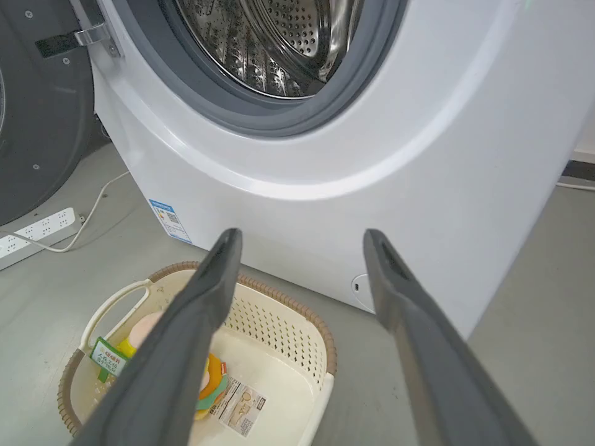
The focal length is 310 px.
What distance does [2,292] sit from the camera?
2.179 feet

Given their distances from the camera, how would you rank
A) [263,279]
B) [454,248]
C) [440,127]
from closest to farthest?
[440,127]
[454,248]
[263,279]

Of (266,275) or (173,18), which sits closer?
(173,18)

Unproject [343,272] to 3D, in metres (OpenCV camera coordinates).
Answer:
(0.068, 0.071, 0.443)

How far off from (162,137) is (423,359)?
476 millimetres

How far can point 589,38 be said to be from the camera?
18.6 cm

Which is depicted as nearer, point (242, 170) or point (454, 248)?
point (454, 248)

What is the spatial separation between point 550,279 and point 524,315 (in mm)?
95

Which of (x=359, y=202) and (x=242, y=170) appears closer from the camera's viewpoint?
(x=359, y=202)

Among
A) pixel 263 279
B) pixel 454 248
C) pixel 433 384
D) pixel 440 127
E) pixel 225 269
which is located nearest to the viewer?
pixel 433 384

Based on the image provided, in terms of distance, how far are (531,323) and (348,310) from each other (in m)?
0.284

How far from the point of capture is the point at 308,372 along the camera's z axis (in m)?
0.425

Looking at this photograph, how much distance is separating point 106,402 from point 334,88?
0.307m

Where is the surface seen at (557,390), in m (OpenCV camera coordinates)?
(0.355, 0.228, 0.388)

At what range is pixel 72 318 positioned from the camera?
0.585 metres

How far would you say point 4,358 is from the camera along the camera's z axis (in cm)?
52.9

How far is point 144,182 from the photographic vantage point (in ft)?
1.849

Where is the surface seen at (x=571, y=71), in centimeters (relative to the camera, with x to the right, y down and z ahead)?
(17.8, -9.9, 19.9)

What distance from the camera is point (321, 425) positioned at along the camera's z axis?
395mm

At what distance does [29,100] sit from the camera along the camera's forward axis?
374 millimetres

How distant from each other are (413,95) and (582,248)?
20.59 inches

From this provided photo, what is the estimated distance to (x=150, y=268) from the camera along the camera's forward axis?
2.164ft

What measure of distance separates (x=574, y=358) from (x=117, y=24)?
0.765 metres
